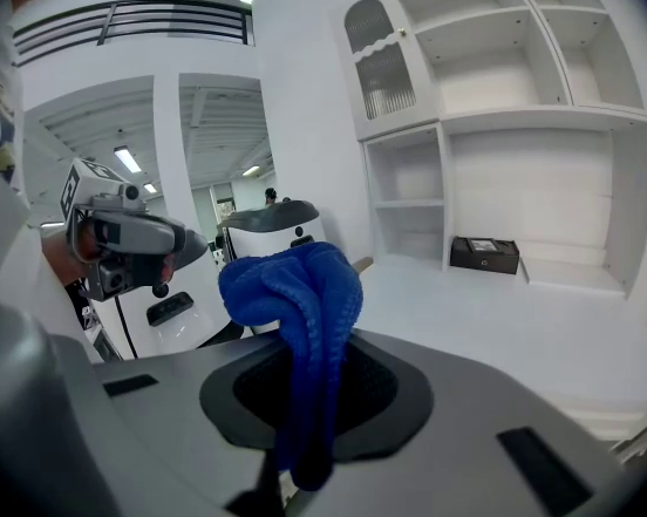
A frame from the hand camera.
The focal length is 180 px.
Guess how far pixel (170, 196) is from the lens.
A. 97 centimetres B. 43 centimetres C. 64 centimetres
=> A.
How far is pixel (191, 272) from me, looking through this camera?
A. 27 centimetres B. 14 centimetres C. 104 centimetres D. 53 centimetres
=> D.
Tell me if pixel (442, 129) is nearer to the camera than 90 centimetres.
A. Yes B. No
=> A.
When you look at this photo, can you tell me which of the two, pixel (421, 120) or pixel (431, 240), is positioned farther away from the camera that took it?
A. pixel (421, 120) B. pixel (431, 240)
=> B.
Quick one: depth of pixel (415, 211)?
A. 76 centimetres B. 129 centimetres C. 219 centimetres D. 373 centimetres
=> A.
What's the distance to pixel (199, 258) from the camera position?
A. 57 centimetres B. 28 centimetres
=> A.
